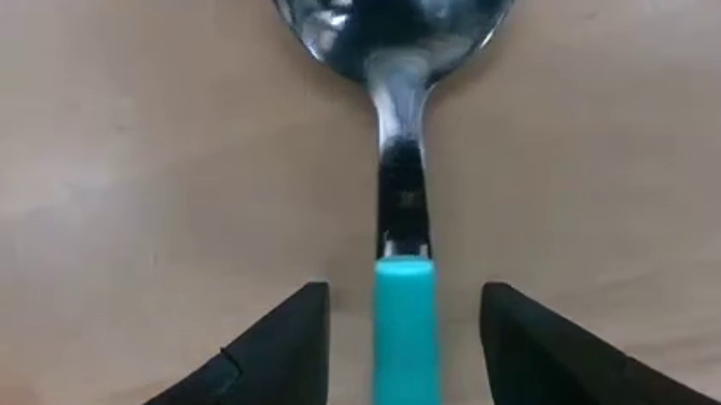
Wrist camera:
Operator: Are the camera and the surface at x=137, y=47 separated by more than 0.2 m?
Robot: No.
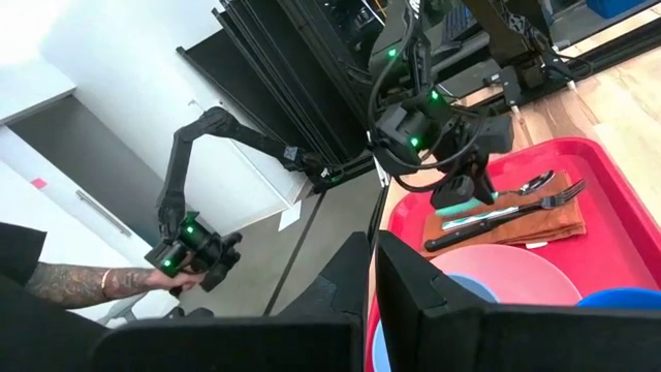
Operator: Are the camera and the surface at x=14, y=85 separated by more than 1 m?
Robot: Yes.
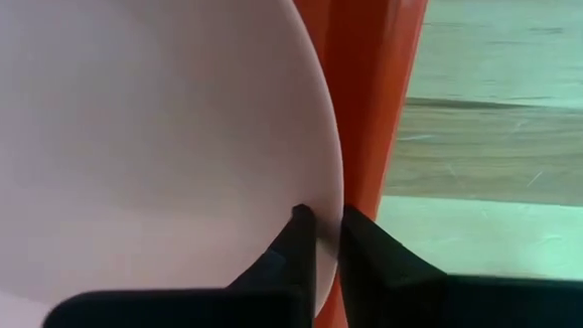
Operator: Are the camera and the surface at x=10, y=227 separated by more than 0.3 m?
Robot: No.
